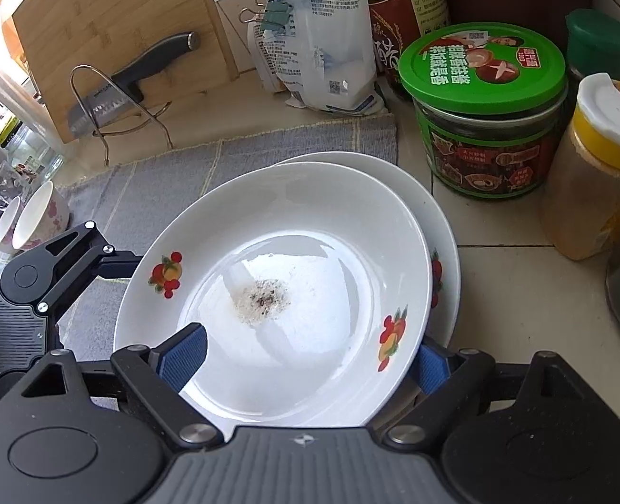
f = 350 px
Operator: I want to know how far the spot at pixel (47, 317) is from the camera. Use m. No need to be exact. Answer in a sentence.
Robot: The spot at pixel (47, 317) appears at a camera distance of 0.17 metres.
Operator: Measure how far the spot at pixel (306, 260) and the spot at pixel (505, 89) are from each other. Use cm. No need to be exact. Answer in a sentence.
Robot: In the real scene, the spot at pixel (306, 260) and the spot at pixel (505, 89) are separated by 14 centimetres, point to point.
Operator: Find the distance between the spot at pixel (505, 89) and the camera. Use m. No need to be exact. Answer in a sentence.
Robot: The spot at pixel (505, 89) lies at roughly 0.15 metres from the camera.
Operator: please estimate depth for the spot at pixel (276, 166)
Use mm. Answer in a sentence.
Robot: In camera coordinates, the spot at pixel (276, 166) has a depth of 197 millimetres.
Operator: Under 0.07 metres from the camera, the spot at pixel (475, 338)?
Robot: Nope.
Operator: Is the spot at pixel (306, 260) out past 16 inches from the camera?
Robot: Nope.
